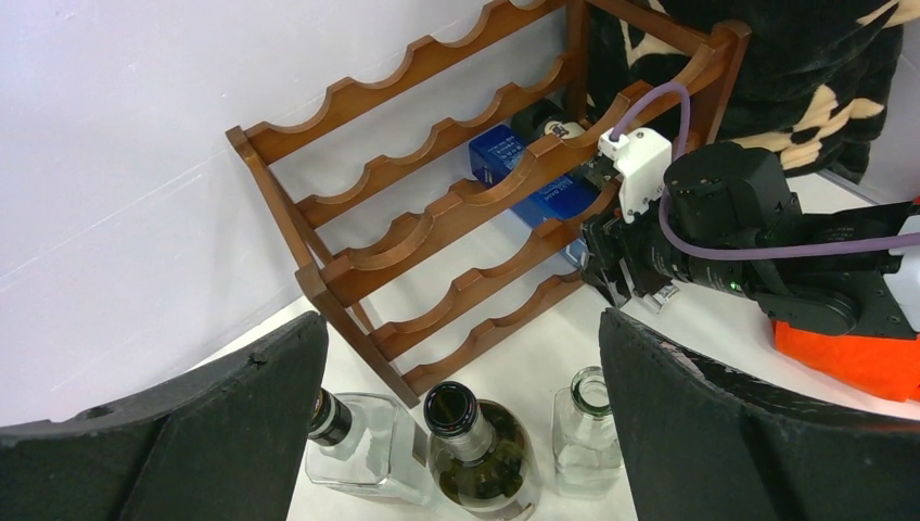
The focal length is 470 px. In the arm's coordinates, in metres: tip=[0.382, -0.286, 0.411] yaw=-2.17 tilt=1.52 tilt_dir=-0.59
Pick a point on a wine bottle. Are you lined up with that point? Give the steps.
Wine bottle: pixel (481, 449)
Spot straight below the gripper: (519, 470)
Offset right in the picture ≈ -0.018 m
Offset up in the picture ≈ 0.002 m
Picture right, in the arm's axes = (cos(yaw), sin(yaw)) = (cos(-2.17), sin(-2.17)) = (-0.564, -0.826)
Picture up, in the arm's axes = (-sin(yaw), cos(yaw)) = (0.826, -0.564)
Move = offset right × picture right + offset up × picture up = -0.018 × (-0.564, -0.826) + 0.002 × (0.826, -0.564) = (0.012, 0.014) m
New position = tip + move = (0.382, -0.286) + (0.012, 0.014) = (0.394, -0.272) m
Distance to move = √(0.012² + 0.014²) = 0.018 m
Lined up (within 0.02 m)? 0.018 < 0.02, so yes
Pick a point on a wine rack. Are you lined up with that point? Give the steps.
Wine rack: pixel (356, 270)
Spot straight below the gripper: (519, 470)
Offset right in the picture ≈ -0.104 m
Offset up in the picture ≈ 0.125 m
Picture right, in the arm's axes = (cos(yaw), sin(yaw)) = (cos(-2.17), sin(-2.17)) = (-0.564, -0.826)
Picture up, in the arm's axes = (-sin(yaw), cos(yaw)) = (0.826, -0.564)
Move = offset right × picture right + offset up × picture up = -0.104 × (-0.564, -0.826) + 0.125 × (0.826, -0.564) = (0.162, 0.015) m
New position = tip + move = (0.382, -0.286) + (0.162, 0.015) = (0.544, -0.271) m
Distance to move = √(0.162² + 0.015²) = 0.163 m
Lined up (within 0.02 m)? 0.163 ≥ 0.02, so no
